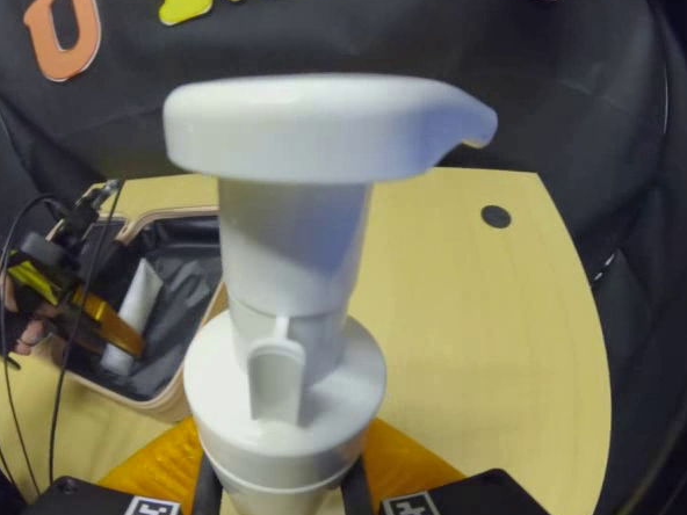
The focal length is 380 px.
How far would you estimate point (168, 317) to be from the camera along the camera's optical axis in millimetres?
461

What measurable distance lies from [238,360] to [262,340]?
0.020 m

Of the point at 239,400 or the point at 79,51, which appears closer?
the point at 239,400

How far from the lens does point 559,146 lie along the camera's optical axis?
56.9 cm

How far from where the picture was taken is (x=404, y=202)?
0.605 meters

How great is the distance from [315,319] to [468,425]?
36.4cm

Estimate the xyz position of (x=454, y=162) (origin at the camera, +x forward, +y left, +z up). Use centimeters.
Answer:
(65.2, -21.6, 19.8)

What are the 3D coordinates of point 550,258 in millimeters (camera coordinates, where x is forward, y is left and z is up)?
(485, -314, -4)

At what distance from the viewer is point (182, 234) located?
0.547 m

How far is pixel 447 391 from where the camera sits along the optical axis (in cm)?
37.2

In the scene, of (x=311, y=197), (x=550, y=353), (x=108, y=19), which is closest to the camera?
(x=311, y=197)

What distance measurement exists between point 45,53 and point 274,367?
97.3 centimetres

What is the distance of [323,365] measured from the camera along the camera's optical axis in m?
0.077

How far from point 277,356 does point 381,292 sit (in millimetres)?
427

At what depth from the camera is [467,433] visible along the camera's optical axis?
33.5cm

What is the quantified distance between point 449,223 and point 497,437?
364 millimetres

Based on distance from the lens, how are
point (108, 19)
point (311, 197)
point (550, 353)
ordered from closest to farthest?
point (311, 197)
point (550, 353)
point (108, 19)

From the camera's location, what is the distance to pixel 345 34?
0.468m

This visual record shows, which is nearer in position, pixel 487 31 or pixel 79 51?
pixel 487 31

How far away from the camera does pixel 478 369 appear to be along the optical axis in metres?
0.386

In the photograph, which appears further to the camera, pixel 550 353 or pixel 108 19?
pixel 108 19

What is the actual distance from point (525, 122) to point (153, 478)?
0.691 meters

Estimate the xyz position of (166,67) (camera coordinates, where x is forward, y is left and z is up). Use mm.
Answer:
(548, 324, 415)
